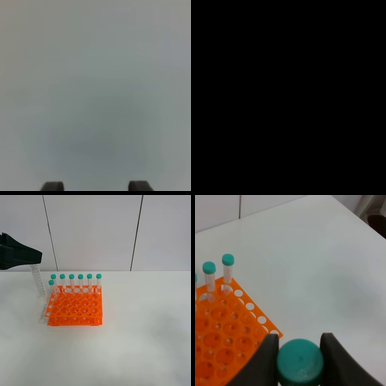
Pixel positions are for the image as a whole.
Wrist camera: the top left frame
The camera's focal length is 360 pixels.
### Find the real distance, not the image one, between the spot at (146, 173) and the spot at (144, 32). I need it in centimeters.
Looks like 23.7 centimeters.

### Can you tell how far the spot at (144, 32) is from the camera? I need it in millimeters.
542 millimeters, roughly.

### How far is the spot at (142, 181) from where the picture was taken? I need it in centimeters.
It's roughly 37.6 centimeters from the lens.

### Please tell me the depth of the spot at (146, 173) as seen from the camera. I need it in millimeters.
383 millimeters.

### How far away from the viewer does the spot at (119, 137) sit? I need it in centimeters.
I'd say 41.3 centimeters.

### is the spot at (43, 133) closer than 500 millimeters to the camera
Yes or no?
yes

